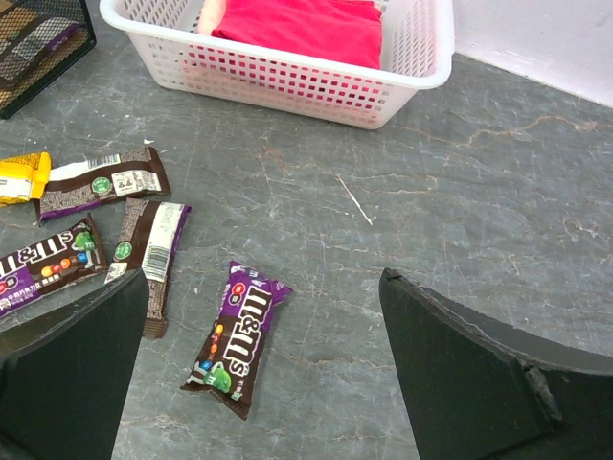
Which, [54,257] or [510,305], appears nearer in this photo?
[54,257]

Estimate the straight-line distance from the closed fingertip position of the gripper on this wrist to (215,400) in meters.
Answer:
0.213

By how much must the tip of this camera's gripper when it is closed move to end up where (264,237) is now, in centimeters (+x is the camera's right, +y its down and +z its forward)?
(-2.5, -1.0, 25.1)

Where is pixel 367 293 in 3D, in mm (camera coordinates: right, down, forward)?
(55, 59, 388)

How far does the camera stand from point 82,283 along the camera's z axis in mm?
344

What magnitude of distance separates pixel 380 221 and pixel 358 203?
0.029 m

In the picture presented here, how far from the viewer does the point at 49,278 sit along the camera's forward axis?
1.056 ft

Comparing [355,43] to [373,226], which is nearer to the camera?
[373,226]

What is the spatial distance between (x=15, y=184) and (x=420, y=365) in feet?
1.256

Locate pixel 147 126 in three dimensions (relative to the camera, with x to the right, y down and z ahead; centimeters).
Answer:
(-17.8, -11.6, 44.7)

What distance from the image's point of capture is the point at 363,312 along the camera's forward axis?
37.7cm

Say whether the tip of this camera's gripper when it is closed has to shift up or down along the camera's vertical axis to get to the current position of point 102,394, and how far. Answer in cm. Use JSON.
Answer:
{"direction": "down", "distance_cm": 2.6}

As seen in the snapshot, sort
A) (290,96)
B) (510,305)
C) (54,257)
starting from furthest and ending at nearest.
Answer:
1. (290,96)
2. (510,305)
3. (54,257)

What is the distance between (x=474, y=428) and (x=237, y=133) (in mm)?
419

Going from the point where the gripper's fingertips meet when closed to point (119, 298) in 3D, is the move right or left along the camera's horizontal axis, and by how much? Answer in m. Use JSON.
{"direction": "left", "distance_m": 0.038}

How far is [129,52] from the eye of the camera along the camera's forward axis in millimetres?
502

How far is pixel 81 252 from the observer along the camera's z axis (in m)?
0.339

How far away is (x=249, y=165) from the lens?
0.441 meters

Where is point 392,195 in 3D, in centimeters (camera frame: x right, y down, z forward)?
(9.0, -3.6, 45.1)

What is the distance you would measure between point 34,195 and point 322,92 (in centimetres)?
29.5

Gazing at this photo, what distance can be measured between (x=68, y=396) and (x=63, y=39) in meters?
0.515

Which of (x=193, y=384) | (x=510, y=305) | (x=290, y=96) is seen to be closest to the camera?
(x=193, y=384)

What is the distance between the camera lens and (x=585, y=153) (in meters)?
0.534

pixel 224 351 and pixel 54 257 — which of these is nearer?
pixel 224 351

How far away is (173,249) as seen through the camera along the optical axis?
14.36 inches

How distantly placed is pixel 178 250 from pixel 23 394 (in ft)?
1.035

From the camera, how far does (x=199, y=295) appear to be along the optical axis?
1.177ft
